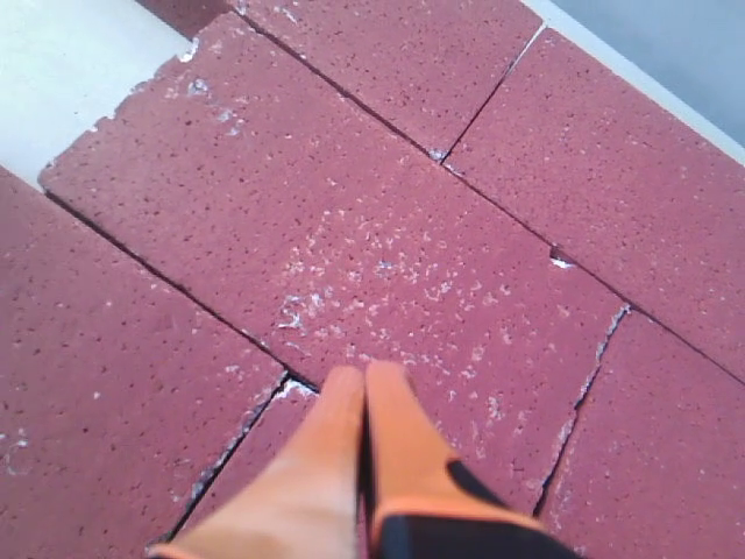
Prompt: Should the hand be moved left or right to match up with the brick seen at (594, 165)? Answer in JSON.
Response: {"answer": "right"}

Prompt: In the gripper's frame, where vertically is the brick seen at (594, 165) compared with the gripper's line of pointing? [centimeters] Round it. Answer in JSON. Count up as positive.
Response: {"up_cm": 1}

